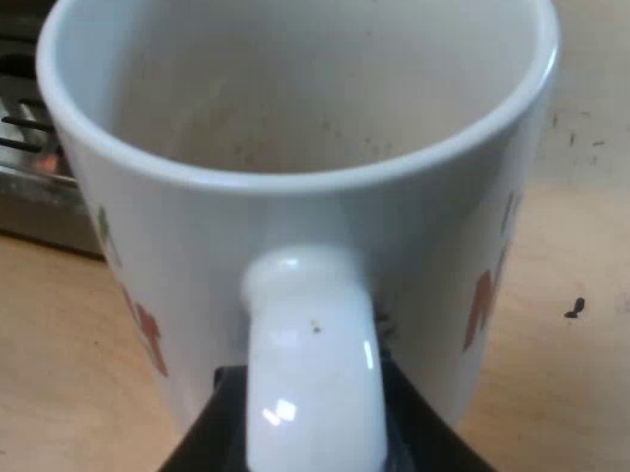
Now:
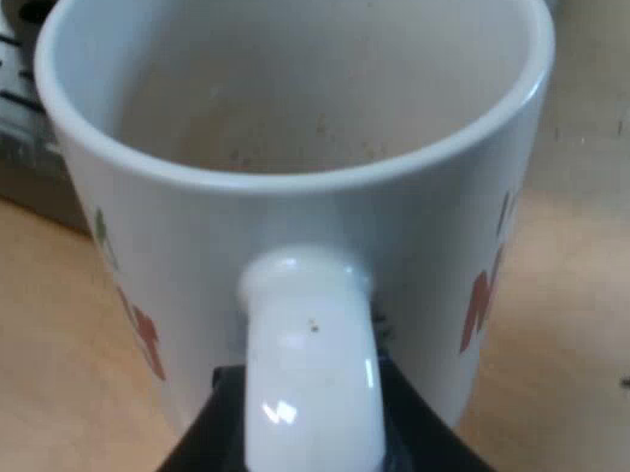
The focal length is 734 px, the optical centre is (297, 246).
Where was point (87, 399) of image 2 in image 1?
[97, 394]
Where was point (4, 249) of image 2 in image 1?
[3, 278]
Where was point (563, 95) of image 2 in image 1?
hidden
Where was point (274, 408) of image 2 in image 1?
moved
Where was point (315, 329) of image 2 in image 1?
moved
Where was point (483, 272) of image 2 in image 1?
moved
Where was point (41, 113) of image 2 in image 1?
[26, 151]
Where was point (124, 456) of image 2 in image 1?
[137, 437]
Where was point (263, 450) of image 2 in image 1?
moved
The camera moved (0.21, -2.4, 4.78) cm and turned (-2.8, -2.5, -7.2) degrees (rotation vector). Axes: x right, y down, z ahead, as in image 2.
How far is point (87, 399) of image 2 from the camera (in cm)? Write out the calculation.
Same point in image 1: (97, 394)
Lens distortion: small
Without the rotation = (97, 394) rotated by (2.8, 2.5, 7.2) degrees = (118, 332)
Disparity in y = 332 - 399 = -67 px
Pixels from centre = 332 - 246 = 86 px
Depth = (focal length × move down - pixels from centre × move ahead) / disparity = (734 × (-2.4) - 86 × 4.78) / (-67) = (-1761.6 - 411.08) / (-67) = -2172.68 / (-67) = 32.4 cm
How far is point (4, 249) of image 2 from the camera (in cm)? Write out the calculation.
Same point in image 1: (3, 278)
Lens distortion: small
Without the rotation = (3, 278) rotated by (2.8, 2.5, 7.2) degrees = (40, 207)
Disparity in y = 207 - 249 = -42 px
Pixels from centre = 207 - 246 = -39 px
Depth = (focal length × move down - pixels from centre × move ahead) / disparity = (734 × (-2.4) - (-39) × 4.78) / (-42) = (-1761.6 - (-186.42)) / (-42) = -1575.18 / (-42) = 37.5 cm
